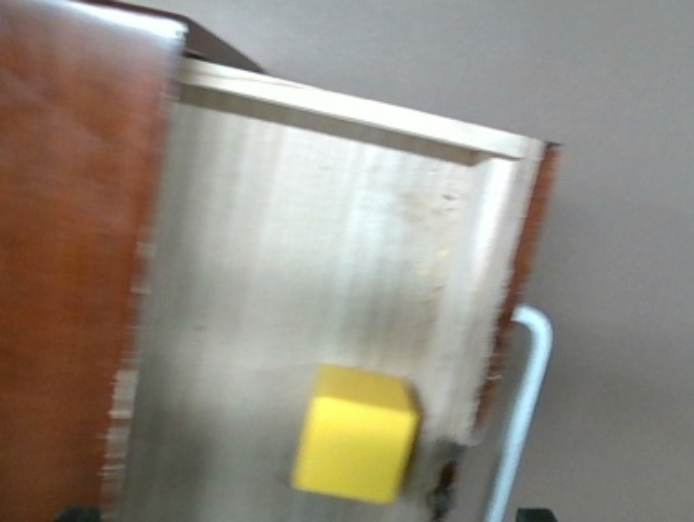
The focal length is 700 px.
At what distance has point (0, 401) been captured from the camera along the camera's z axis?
28.8cm

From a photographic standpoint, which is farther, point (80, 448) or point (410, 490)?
point (410, 490)

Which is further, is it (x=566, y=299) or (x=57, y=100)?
(x=566, y=299)

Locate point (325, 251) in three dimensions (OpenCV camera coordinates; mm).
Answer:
(-11, -5, 369)

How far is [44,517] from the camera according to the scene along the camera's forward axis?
0.975ft

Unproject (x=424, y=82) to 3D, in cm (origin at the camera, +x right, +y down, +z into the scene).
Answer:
(5.2, -11.9, 47.0)

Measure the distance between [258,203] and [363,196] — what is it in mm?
54

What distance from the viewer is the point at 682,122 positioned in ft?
1.558

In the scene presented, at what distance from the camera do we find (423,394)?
1.196 ft

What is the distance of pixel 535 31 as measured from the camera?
1.522 ft

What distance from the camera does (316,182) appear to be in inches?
14.23

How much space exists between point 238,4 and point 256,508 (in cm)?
31.5

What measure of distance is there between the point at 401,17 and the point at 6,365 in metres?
0.321

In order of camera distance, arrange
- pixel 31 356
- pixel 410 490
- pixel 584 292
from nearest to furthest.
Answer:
1. pixel 31 356
2. pixel 410 490
3. pixel 584 292

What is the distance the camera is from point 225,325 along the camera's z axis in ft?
1.226

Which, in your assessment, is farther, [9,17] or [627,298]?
[627,298]

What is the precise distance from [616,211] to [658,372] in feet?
0.407

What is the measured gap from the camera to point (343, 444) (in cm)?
33.6

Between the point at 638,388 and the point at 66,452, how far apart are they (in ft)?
1.294

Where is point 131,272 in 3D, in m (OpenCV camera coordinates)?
(-0.085, 0.005, 0.278)

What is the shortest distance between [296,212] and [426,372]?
4.24 inches

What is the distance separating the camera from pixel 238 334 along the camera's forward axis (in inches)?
14.76

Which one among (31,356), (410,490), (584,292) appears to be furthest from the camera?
(584,292)
